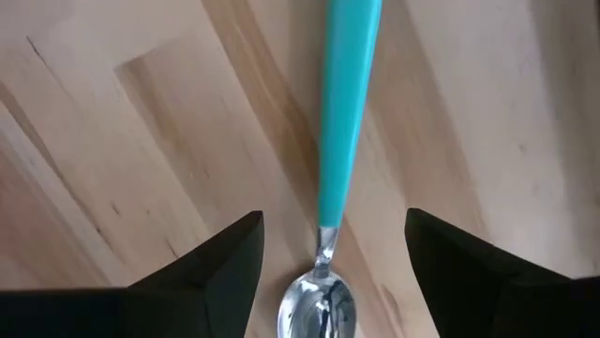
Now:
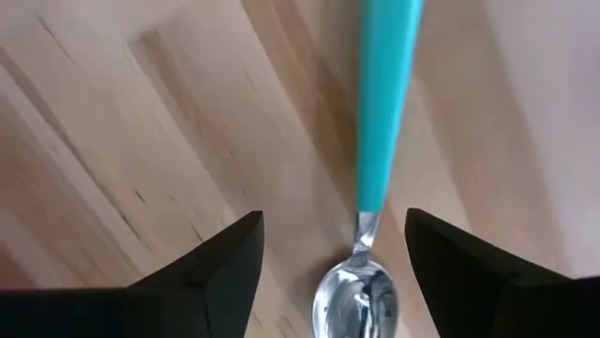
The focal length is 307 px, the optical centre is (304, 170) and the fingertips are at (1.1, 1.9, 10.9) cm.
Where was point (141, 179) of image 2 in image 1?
[117, 193]
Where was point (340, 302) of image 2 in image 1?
[303, 310]
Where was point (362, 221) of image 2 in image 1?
[324, 235]
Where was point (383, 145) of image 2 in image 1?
[343, 169]
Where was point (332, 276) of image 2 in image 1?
[296, 286]
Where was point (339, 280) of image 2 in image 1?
[302, 290]
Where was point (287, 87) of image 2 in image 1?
[259, 117]
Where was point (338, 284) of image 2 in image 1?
[302, 294]
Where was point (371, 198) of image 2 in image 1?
[331, 215]
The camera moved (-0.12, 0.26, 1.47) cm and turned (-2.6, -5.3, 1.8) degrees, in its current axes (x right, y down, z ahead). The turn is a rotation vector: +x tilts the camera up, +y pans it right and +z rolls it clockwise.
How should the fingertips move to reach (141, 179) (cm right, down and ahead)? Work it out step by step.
Same point in image 1: (117, 193)
Lens distortion: small
Without the rotation = (117, 193) rotated by (2.6, 5.3, -1.8) degrees = (155, 183)
Shift in x = 155 - 141 = 14 px
Pixels from centre = 155 - 304 = -149 px
Depth = (focal length * move right - pixels from centre * move ahead) / shift = (307 * (-0.12) - (-149) * 1.47) / 14 = (-36.84 - (-219.03)) / 14 = 182.19 / 14 = 13.0 cm
Right of the camera = (x - centre x) * depth / focal length = (141 - 304) * 13.0 / 307 = -6.9 cm
Down from the camera = (y - centre y) * depth / focal length = (179 - 170) * 13.0 / 307 = 0.4 cm
Offset = (right, down, depth) - fingertips = (-6.9, 0.4, 13.0) - (1.1, 1.9, 10.9) = (-8.0, -1.5, 2.1) cm
Between the fingers? no
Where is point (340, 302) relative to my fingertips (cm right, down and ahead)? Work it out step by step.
Same point in image 1: (303, 310)
Lens distortion: small
Without the rotation = (303, 310) rotated by (2.6, 5.3, -1.8) degrees = (335, 294)
Shift in y = 294 - 302 = -8 px, too small to triangulate
Estimated depth ~ 13.3 cm
Right of the camera = (x - centre x) * depth / focal length = (340 - 304) * 13.3 / 307 = 1.6 cm
Down from the camera = (y - centre y) * depth / focal length = (302 - 170) * 13.3 / 307 = 5.7 cm
Offset = (right, down, depth) - fingertips = (1.6, 5.7, 13.3) - (1.1, 1.9, 10.9) = (0.5, 3.8, 2.4) cm
Between the fingers? no
